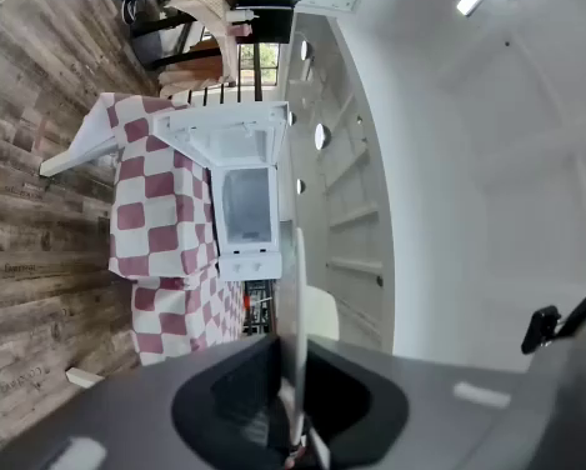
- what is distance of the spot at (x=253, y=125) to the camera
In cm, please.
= 31.6
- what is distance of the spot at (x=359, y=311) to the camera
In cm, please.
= 421.2
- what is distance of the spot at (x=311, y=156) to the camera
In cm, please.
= 552.0
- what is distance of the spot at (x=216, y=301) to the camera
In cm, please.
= 66.1
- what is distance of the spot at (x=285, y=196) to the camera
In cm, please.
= 553.9
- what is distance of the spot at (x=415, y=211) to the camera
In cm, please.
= 181.1
